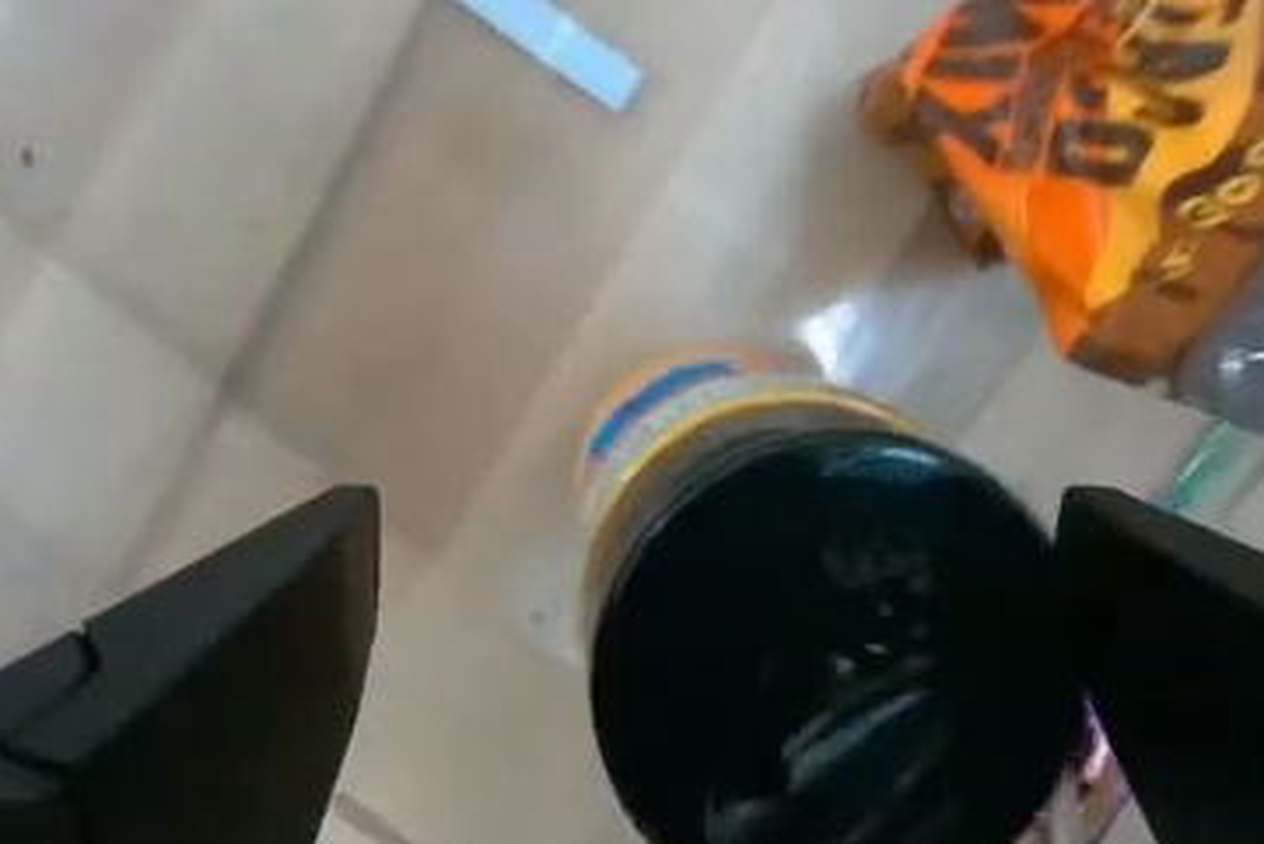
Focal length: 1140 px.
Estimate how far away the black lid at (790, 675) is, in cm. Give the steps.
Real size: about 4.2 cm
Edges: (593, 675), (1073, 675)
Apparent size = 1073 - 593 = 480 px
Depth = focal length * real size / apparent size = 1140 * 4.2 / 480 = 10.0 cm
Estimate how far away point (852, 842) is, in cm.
9.7
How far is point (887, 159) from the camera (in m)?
0.214
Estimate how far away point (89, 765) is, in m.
0.059
